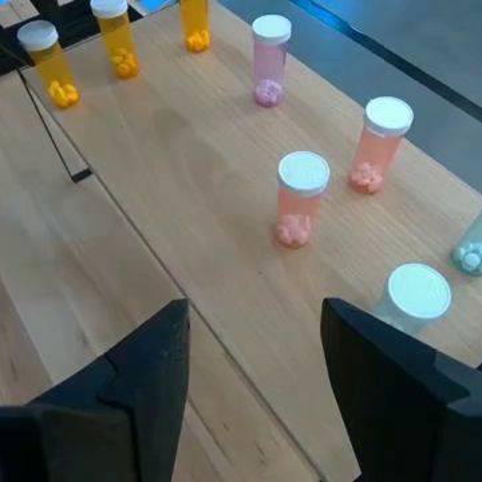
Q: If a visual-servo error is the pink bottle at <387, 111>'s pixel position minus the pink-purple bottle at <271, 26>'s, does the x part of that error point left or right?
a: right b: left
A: a
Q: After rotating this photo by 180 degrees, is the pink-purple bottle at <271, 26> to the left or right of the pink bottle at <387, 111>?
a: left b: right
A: b
